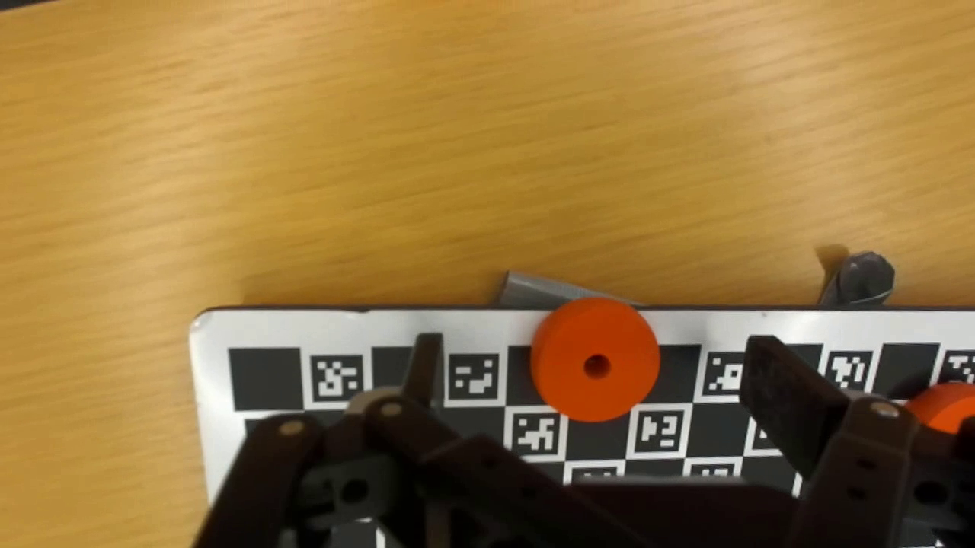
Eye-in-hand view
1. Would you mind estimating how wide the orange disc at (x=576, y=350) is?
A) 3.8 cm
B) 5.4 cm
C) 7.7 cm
A
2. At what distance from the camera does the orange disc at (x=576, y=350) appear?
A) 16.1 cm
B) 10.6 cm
A
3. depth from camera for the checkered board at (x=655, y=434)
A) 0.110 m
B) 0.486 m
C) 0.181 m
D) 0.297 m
C
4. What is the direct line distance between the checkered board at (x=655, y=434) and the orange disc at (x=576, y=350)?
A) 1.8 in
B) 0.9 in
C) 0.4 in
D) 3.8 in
A
